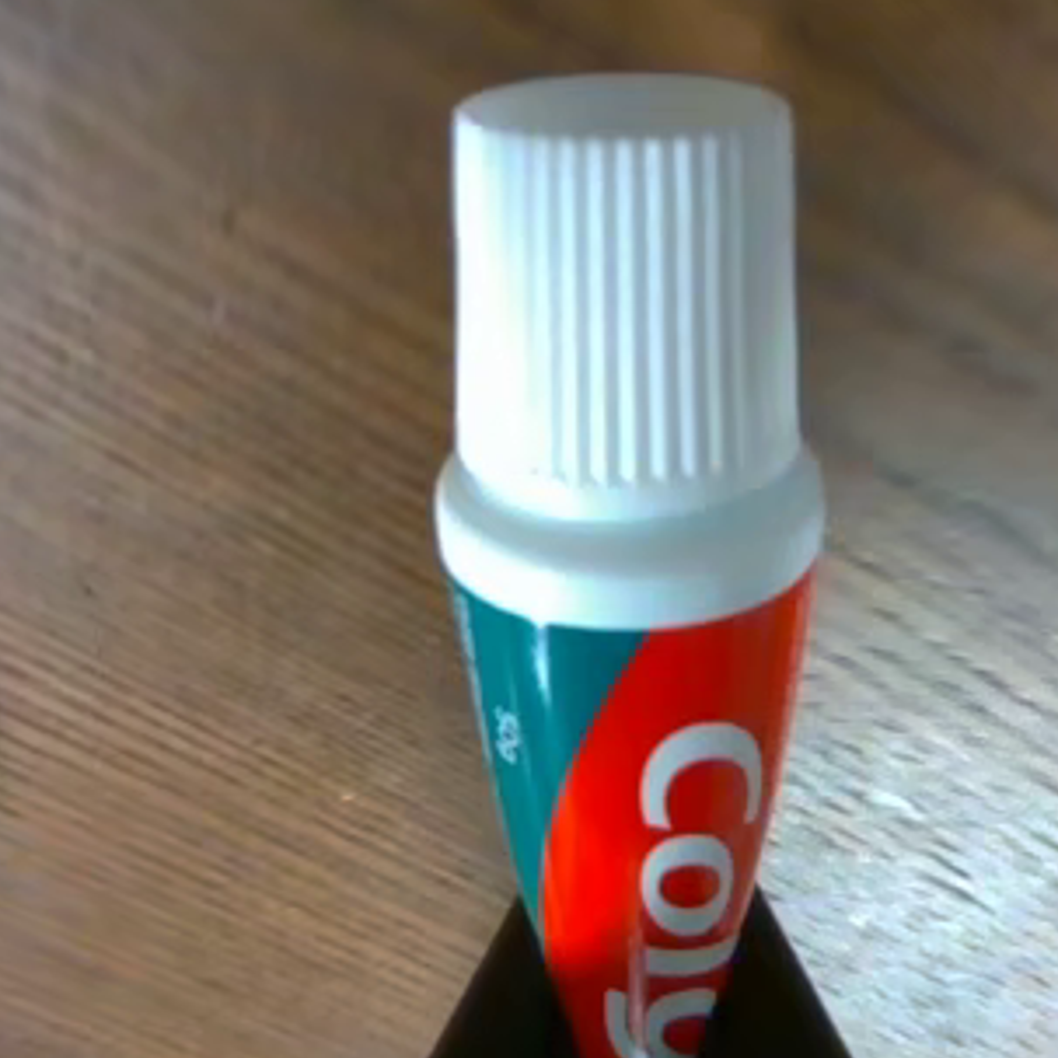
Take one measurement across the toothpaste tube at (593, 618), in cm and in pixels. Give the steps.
True size ≈ 1.9 cm
Edges: (459, 618), (804, 618)
Size in the image = 804 − 459 = 345 px
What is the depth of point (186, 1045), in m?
0.121
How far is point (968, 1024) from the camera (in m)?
0.114
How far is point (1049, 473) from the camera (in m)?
0.083
